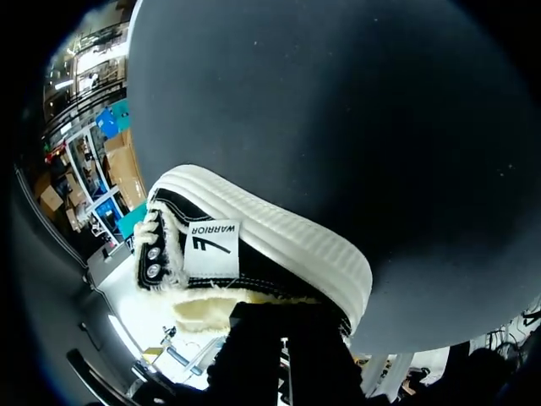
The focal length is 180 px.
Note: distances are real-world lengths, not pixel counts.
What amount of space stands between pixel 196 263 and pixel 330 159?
95mm

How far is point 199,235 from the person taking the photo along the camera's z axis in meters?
0.106

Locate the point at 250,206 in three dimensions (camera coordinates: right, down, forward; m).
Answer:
(-0.020, -0.006, 0.116)

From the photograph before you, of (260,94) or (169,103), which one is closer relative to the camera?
(260,94)

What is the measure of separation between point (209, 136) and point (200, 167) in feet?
0.109

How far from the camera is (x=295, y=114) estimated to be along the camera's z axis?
0.252 ft

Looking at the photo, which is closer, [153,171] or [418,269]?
[418,269]

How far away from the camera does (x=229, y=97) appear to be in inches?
3.61

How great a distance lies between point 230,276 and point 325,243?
0.181ft

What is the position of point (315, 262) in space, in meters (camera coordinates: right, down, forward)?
(0.017, 0.024, 0.087)

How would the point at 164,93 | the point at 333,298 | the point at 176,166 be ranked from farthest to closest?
1. the point at 176,166
2. the point at 164,93
3. the point at 333,298

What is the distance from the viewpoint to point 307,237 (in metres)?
0.097

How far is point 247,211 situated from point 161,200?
8.9cm

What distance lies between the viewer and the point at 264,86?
0.248 ft

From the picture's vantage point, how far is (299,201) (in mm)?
106

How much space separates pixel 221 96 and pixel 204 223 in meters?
0.087

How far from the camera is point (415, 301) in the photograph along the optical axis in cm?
8.7

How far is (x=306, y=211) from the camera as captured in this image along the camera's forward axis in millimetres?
107

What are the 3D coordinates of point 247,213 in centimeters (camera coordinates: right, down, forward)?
(-2.2, -0.1, 11.1)

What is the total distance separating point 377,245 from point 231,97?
0.125 m

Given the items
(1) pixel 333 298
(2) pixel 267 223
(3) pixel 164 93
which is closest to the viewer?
(1) pixel 333 298

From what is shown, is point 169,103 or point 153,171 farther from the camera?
point 153,171

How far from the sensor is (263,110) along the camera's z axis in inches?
3.34
